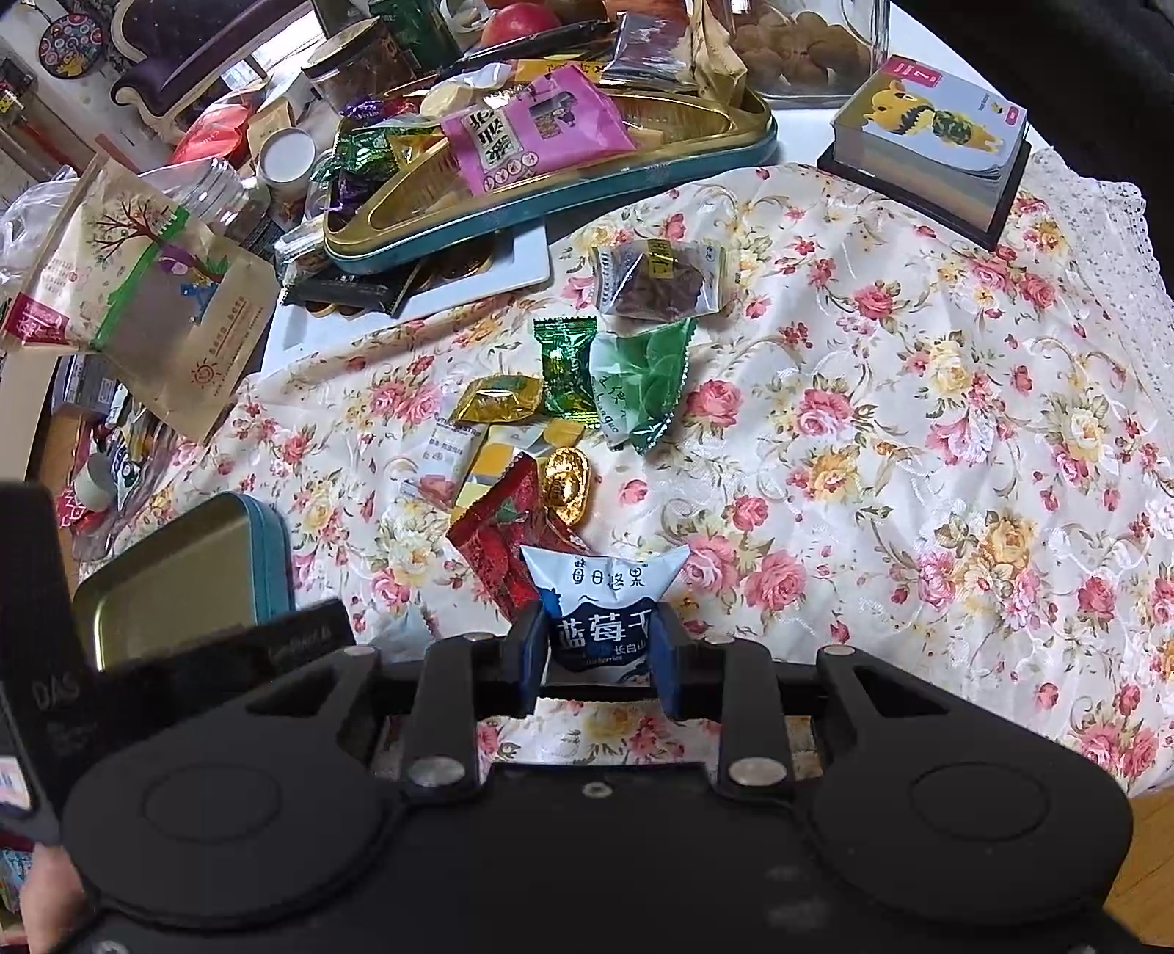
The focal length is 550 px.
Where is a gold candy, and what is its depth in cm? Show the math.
Pixel: (569, 472)
Edge pixels: (566, 525), (568, 447)
Apparent span = sqrt((568 - 566)^2 + (525 - 447)^2) = 78 px
Real span: about 3.7 cm
Depth = focal length * real span / apparent span = 550 * 3.7 / 78 = 26.1 cm
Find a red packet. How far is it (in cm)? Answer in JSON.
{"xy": [511, 518], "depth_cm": 21.6}
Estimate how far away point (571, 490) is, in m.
0.247
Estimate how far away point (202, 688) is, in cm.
12.1
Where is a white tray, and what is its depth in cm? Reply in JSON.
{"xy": [519, 256], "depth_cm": 29.8}
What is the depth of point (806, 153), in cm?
29.5
